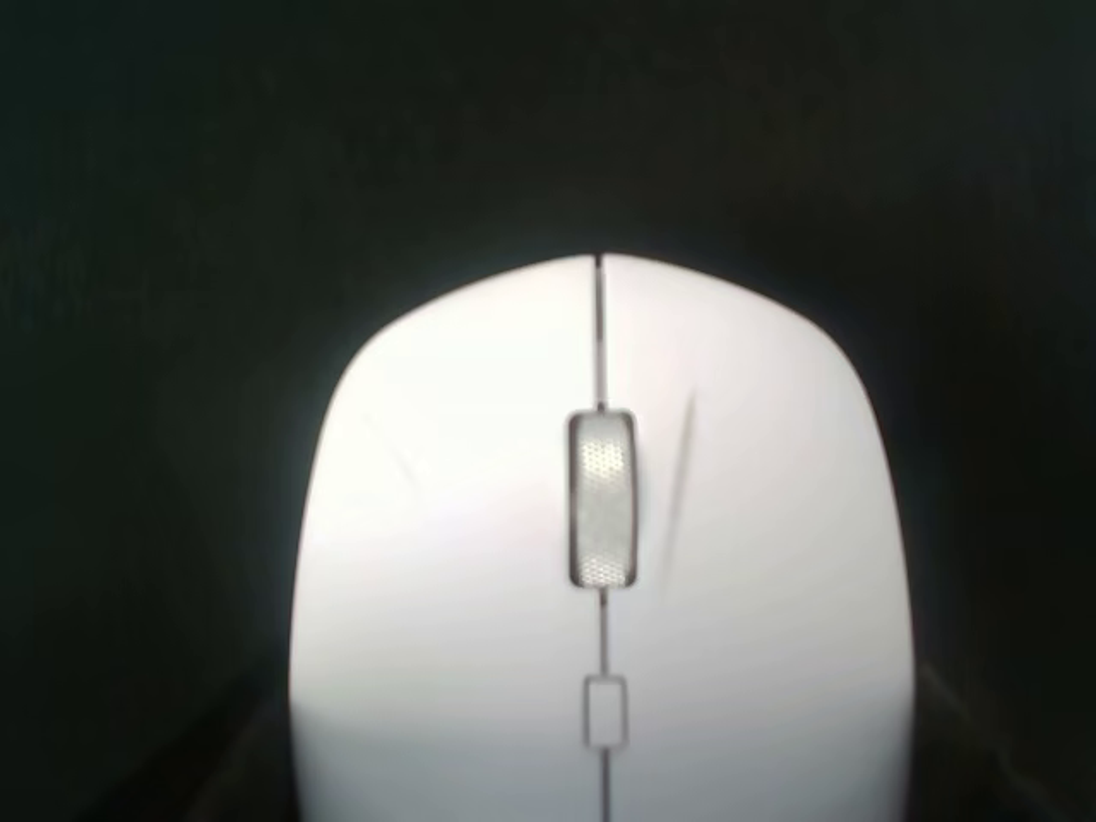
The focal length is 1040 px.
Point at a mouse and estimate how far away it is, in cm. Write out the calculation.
Position in the image: (600, 589)
Opposite edges: (302, 537), (901, 537)
Apparent size = 901 - 302 = 599 px
Physical size ≈ 5.8 cm
Depth = focal length * physical size / apparent size = 1040 * 5.8 / 599 = 10.1 cm
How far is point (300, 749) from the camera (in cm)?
9.3
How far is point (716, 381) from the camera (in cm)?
10.0
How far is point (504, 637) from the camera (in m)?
0.094
